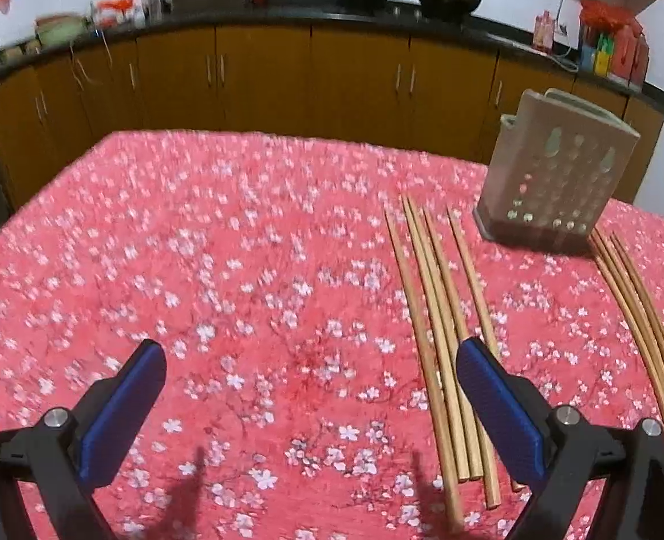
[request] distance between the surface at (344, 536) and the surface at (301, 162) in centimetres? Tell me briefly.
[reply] Estimated: 34.9 centimeters.
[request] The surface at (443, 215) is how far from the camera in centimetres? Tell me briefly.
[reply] 32.6 centimeters or so.
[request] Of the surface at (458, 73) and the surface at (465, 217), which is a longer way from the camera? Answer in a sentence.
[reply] The surface at (458, 73) is further.
